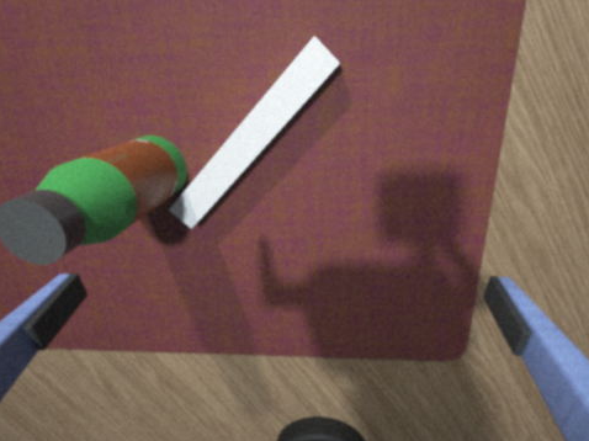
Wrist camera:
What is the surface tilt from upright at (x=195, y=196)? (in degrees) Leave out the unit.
90
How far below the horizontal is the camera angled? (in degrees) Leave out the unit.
66
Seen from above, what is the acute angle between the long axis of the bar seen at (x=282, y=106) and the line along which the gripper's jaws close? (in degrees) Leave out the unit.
46
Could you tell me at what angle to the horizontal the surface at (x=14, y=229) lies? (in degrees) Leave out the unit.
0
